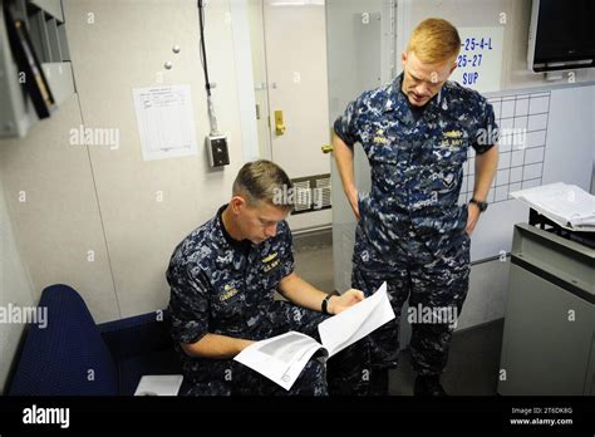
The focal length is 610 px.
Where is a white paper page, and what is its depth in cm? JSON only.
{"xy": [280, 357], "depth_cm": 172.9}
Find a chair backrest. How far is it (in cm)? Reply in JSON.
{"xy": [64, 352], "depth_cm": 178.3}
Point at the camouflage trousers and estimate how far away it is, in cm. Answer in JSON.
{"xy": [262, 386], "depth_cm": 180.0}
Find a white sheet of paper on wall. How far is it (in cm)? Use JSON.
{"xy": [165, 122], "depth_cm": 210.3}
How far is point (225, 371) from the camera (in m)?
1.868
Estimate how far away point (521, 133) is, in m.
2.496
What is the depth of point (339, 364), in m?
1.988
